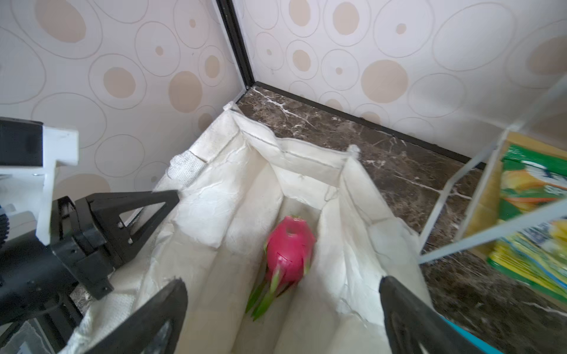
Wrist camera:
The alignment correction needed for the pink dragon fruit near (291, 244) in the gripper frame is 1.7 cm to the right and 16.8 cm down.
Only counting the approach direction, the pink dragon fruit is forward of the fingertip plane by 19.4 cm.
